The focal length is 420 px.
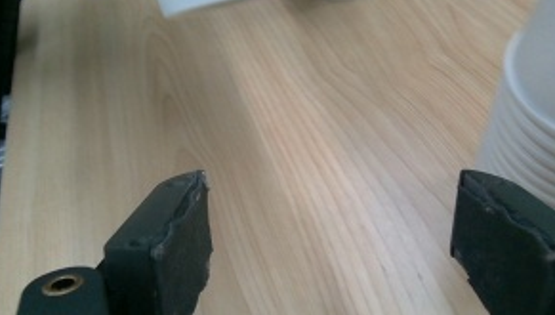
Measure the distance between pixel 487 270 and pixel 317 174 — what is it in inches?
6.32

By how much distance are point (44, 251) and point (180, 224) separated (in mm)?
214

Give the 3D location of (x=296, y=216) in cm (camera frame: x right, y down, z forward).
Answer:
(1.1, 3.3, 22.7)

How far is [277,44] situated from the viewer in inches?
12.90

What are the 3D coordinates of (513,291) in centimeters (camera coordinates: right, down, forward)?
(4.5, 2.5, 7.4)

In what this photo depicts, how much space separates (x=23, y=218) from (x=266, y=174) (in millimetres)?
158

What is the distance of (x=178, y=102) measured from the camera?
0.308m

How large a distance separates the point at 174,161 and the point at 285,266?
0.352ft

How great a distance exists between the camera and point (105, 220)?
25.4cm

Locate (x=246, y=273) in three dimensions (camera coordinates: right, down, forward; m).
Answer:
(-0.015, 0.060, 0.212)

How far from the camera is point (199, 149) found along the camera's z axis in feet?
0.899

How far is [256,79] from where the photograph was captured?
307 millimetres

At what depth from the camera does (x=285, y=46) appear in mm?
324

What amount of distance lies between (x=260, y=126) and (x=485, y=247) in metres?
0.203

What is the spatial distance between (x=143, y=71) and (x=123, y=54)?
0.121ft

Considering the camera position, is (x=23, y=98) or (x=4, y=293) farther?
(x=23, y=98)

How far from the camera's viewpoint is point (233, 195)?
0.245 meters

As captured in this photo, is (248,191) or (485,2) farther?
(485,2)

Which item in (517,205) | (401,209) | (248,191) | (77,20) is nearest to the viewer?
(517,205)

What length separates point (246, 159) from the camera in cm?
26.1

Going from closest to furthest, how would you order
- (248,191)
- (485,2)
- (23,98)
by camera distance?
1. (248,191)
2. (485,2)
3. (23,98)

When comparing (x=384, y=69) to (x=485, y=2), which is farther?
(x=485, y=2)

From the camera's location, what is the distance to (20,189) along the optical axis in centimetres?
28.6
